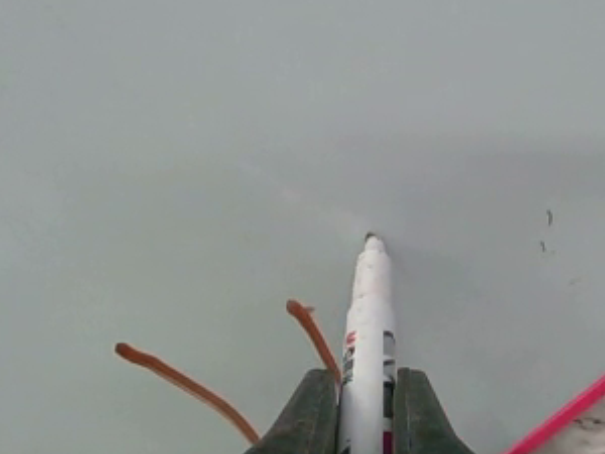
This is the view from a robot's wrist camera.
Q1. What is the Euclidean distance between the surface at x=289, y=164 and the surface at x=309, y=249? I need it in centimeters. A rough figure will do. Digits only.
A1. 2

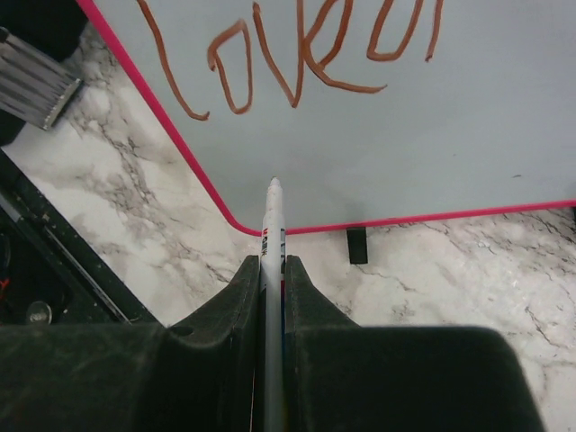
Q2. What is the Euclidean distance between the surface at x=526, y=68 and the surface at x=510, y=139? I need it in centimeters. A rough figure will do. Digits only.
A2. 4

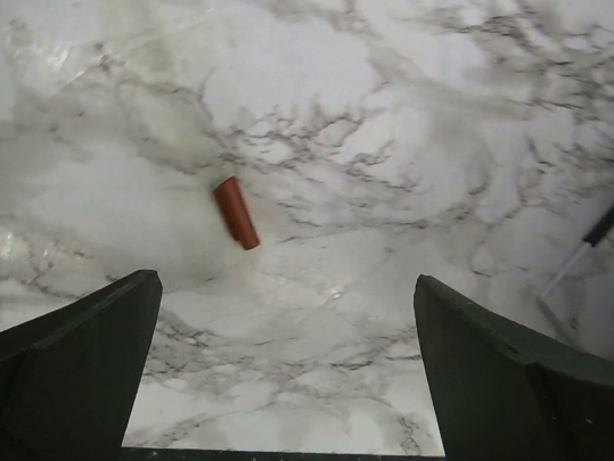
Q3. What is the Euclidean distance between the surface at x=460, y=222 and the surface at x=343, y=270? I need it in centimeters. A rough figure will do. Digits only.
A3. 9

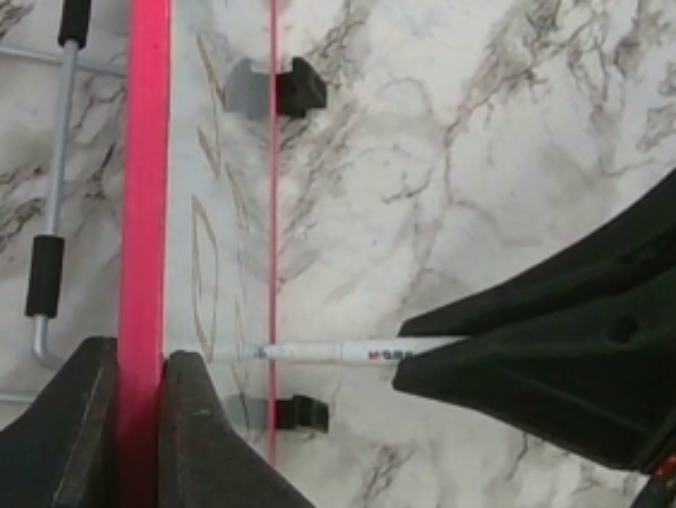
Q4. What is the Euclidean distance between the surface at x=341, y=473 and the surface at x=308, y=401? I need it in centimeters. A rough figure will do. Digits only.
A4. 4

